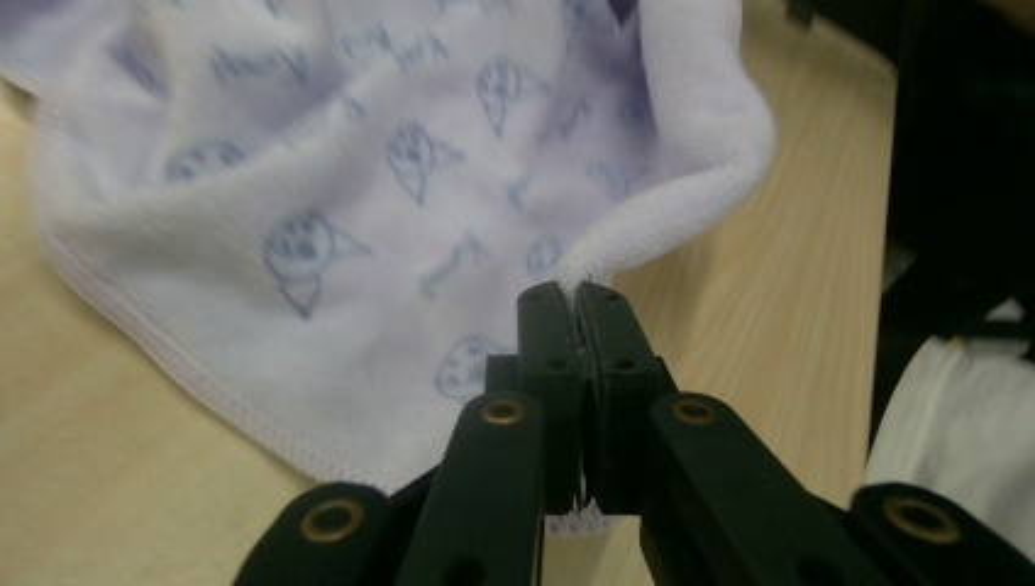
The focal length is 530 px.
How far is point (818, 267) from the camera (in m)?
0.223
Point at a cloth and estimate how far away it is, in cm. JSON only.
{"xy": [328, 167], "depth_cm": 13.9}
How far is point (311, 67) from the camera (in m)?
0.158
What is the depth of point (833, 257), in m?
0.230
